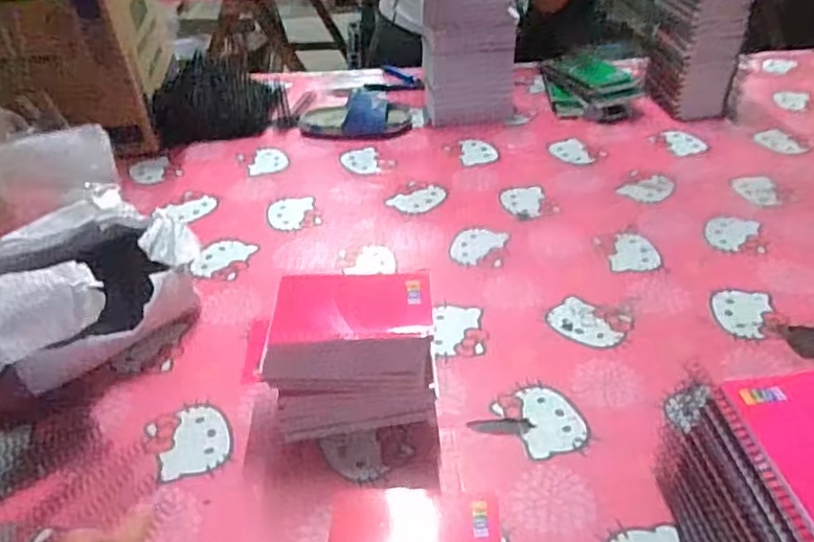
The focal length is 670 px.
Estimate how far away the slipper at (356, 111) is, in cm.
107.0
